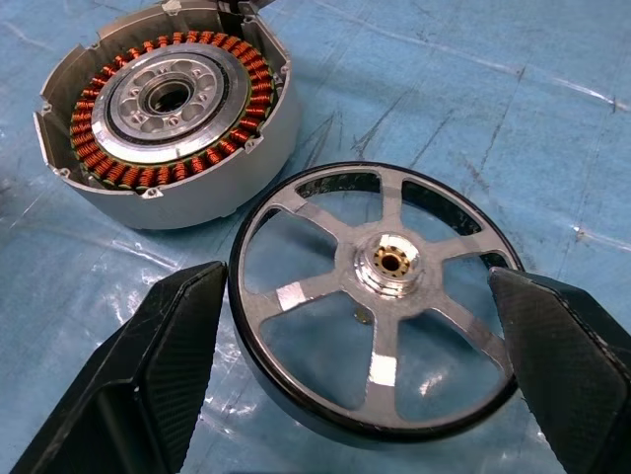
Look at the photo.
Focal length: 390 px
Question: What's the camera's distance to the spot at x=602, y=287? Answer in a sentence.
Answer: Measured from the camera, the spot at x=602, y=287 is 0.122 meters away.

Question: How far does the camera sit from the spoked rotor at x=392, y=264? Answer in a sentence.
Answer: The camera depth at the spoked rotor at x=392, y=264 is 0.117 meters.

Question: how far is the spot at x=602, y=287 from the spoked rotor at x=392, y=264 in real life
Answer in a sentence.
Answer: The distance from the spoked rotor at x=392, y=264 to the spot at x=602, y=287 is 0.068 meters.

